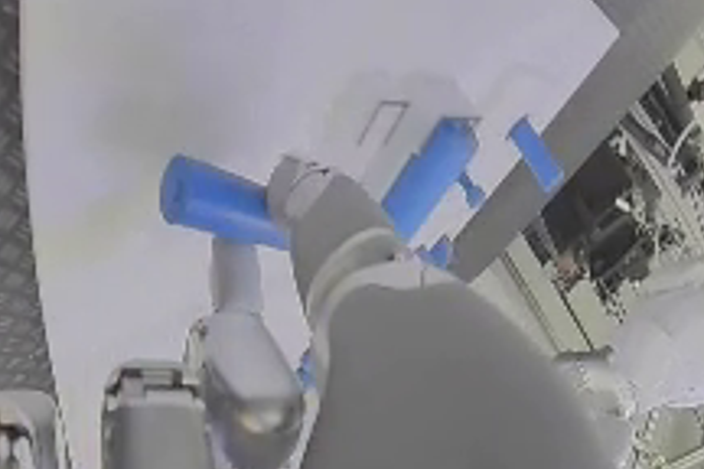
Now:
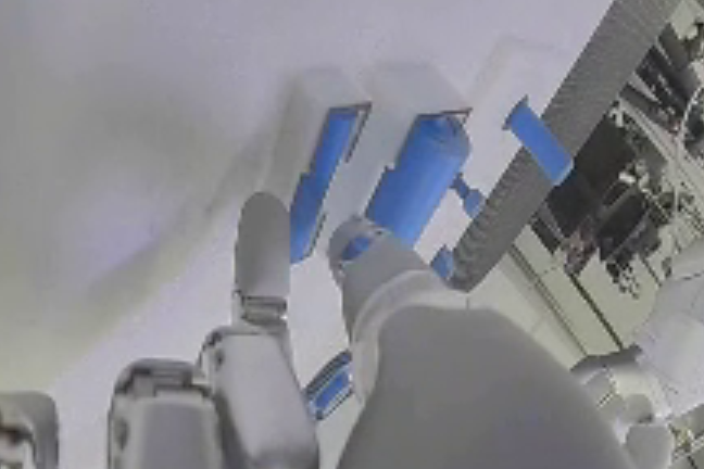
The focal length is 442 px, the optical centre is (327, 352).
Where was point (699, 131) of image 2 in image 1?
[691, 168]
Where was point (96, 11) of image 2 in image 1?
[244, 8]
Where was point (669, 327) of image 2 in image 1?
[636, 332]
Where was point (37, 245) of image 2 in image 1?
[161, 163]
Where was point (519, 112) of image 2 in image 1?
[521, 127]
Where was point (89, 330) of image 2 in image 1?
[174, 242]
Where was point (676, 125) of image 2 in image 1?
[669, 159]
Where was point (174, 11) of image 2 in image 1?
[290, 17]
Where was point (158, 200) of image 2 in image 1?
[247, 148]
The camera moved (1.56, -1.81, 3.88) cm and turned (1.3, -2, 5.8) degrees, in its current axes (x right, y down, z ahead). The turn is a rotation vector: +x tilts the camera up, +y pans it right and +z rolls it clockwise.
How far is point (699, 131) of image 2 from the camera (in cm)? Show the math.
Same point in image 1: (691, 168)
Lens distortion: too large to triangulate
Estimated depth: about 54.9 cm
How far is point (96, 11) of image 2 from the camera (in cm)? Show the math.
Same point in image 1: (244, 8)
Lens distortion: too large to triangulate
Estimated depth: about 6.2 cm
